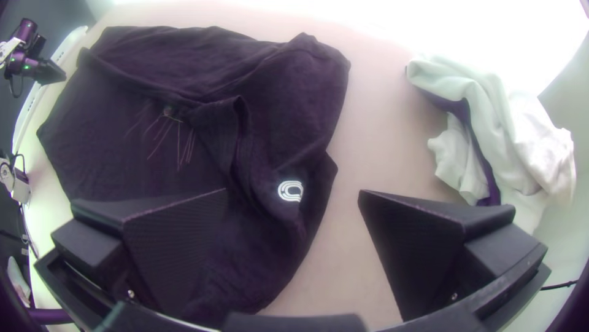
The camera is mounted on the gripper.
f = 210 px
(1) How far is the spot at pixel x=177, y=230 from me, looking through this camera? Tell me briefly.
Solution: Depth: 0.060 m.
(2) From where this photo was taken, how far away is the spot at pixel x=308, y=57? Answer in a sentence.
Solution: It's about 0.228 m away.
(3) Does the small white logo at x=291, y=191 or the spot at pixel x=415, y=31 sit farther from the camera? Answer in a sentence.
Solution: My answer is the spot at pixel x=415, y=31.
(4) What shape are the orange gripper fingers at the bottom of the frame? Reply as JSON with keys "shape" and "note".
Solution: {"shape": "tapered wedge", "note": "the gripper fingers are black, not orange"}
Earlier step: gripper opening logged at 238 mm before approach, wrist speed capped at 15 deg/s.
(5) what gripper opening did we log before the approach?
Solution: 238 mm
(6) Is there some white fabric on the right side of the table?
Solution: Yes, a crumpled white piece of fabric is lying on the right.
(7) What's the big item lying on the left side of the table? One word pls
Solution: Shirt
